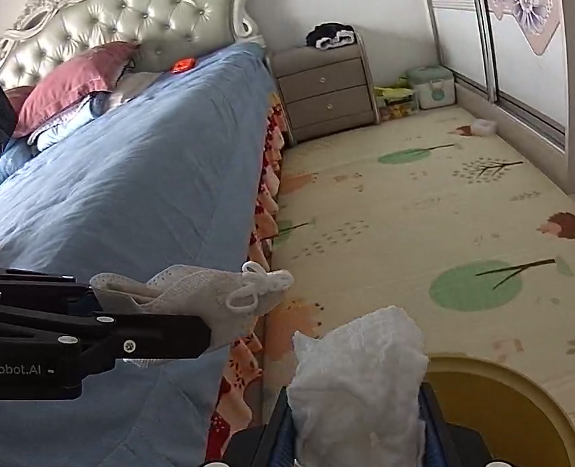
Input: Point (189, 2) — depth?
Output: 1.76 m
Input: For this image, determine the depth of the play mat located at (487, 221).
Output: 0.98 m
